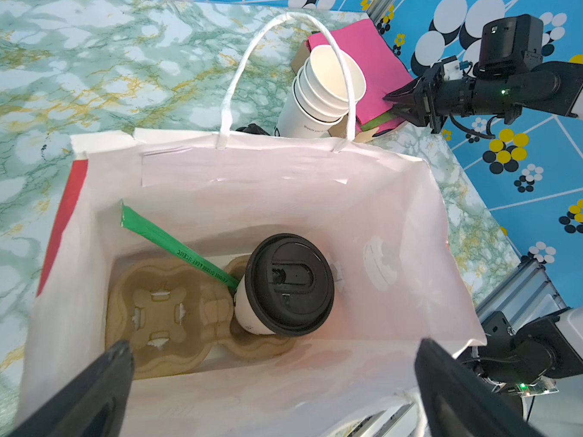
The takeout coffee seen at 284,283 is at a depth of 10.3 inches.
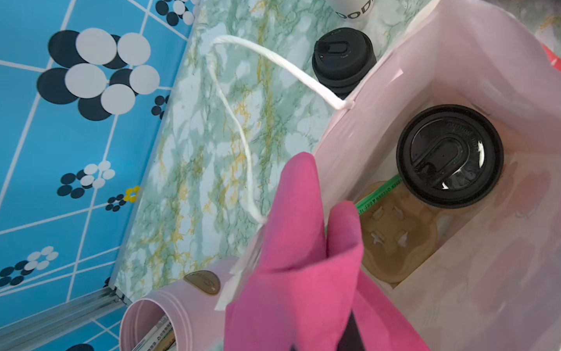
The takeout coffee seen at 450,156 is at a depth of 8.0 inches.
